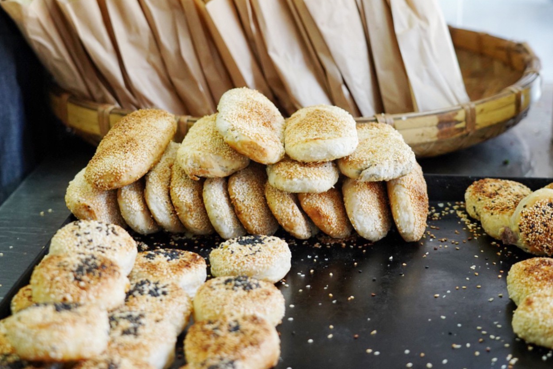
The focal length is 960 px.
Can you tell how far point (492, 222) is from the camera? Give it in inches. Just the number. 40.1
Which is at a greater distance from the camera, the woven bamboo basket or the round sesame bun near (59, 332)? woven bamboo basket
Estimate the camera's range to the row of paper bags. Give it in inches. Just the number. 47.7
